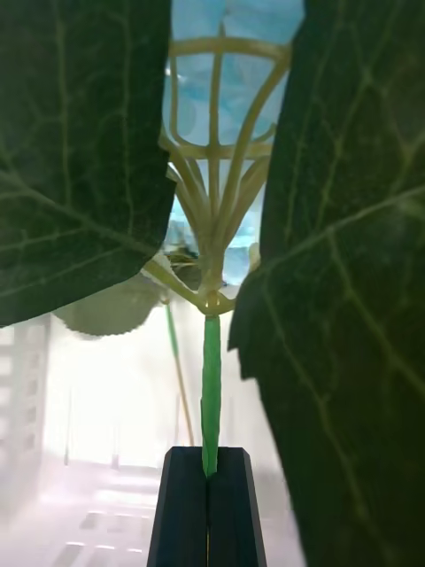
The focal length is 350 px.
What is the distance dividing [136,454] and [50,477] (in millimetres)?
86

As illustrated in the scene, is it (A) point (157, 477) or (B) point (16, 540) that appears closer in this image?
(B) point (16, 540)

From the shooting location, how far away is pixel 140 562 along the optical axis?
25.9 cm

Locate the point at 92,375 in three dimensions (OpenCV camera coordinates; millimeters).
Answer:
(-115, 89, 338)

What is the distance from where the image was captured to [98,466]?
328 mm

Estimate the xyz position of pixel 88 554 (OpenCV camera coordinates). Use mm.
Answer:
(-94, 209, 264)

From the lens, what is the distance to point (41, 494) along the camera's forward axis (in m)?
0.318

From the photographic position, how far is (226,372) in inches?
12.81

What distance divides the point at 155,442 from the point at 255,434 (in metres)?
0.094

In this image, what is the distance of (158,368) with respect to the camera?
0.333 metres

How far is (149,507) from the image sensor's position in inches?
12.41

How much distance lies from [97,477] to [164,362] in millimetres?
126

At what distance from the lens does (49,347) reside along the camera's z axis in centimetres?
34.2

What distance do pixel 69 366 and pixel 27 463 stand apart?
0.093 m

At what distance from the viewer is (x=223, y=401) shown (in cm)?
32.5

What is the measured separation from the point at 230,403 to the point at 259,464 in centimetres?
6.0

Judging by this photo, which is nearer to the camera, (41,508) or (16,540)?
(16,540)

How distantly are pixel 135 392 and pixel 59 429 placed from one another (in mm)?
83

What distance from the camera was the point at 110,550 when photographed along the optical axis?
0.269 meters

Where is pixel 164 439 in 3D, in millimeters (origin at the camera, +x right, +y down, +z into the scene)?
(-44, 147, 326)
